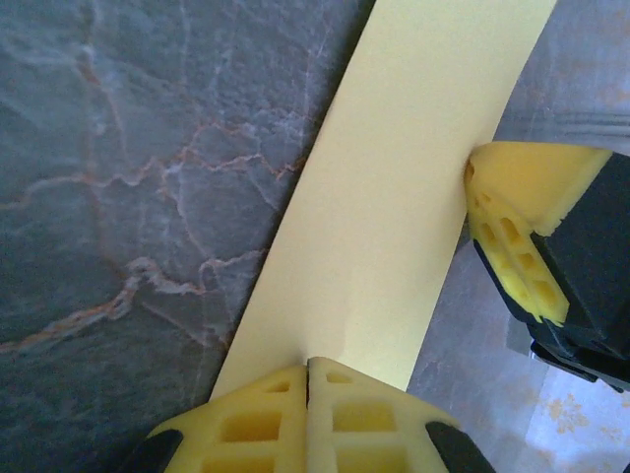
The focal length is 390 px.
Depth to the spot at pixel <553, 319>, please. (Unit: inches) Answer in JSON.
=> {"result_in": 5}
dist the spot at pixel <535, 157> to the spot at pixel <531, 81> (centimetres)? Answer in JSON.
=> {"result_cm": 7}
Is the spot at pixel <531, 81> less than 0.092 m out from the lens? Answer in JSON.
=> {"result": false}
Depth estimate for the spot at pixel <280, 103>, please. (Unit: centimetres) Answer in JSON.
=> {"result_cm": 7}
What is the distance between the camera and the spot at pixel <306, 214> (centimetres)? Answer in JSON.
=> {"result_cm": 8}
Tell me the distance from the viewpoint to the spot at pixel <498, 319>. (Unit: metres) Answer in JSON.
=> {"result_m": 0.24}
